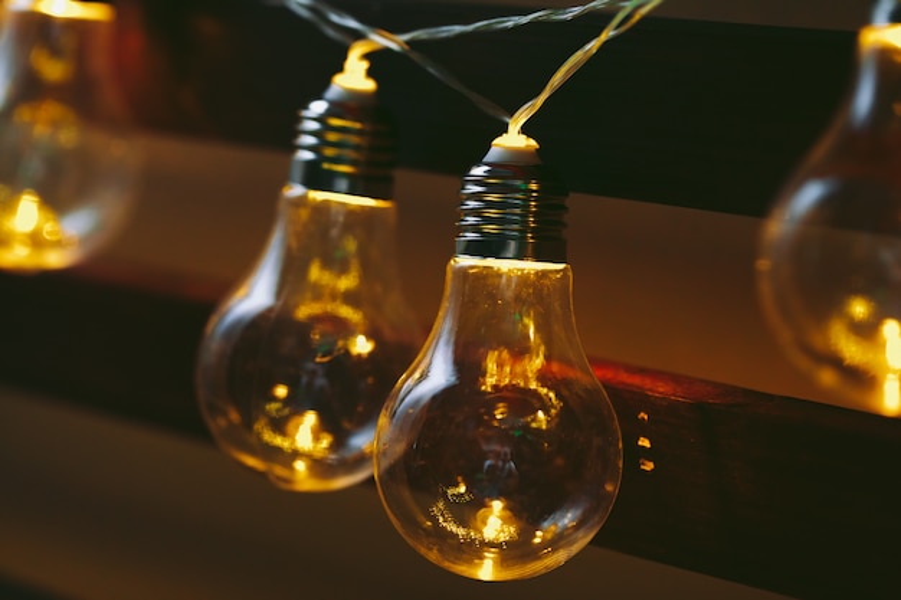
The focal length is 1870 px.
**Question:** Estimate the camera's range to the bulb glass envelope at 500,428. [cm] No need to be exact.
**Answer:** 37

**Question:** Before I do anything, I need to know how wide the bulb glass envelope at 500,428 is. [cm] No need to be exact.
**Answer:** 5

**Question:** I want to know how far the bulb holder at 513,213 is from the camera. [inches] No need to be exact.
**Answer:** 15

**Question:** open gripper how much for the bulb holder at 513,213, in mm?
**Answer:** 22

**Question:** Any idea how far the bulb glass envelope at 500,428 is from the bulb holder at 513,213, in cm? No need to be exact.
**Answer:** 4

